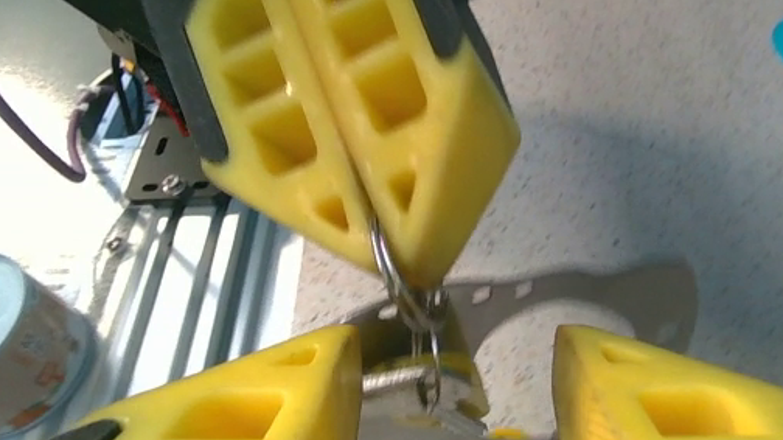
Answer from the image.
The lateral correction needed for the can at pixel 22,345 is to the left.
Along the tool axis, the can at pixel 22,345 sits beyond the tool tip by 14.4 cm.
